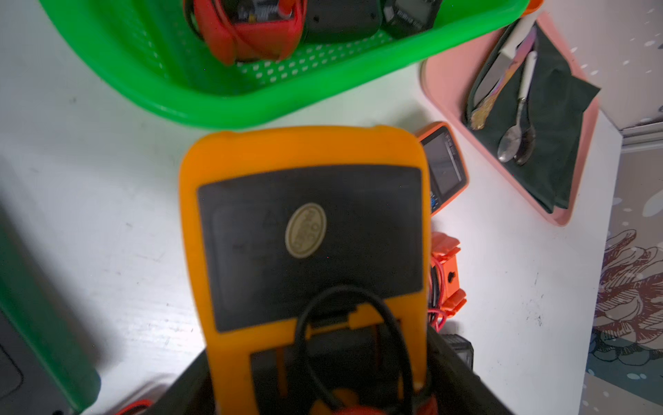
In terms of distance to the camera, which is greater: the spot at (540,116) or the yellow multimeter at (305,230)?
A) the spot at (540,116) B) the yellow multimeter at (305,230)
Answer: A
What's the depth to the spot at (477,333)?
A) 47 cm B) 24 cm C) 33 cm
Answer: C
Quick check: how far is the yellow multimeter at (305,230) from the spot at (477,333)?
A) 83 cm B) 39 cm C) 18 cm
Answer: B
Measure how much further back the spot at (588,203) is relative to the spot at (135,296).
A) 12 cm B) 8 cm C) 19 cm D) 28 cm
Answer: D
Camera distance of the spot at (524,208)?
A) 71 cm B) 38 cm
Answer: B
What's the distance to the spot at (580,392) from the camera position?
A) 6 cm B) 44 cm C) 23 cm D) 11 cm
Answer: B
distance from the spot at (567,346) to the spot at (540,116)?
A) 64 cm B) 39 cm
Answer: B
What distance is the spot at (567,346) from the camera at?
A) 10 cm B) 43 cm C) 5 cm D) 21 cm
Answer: B
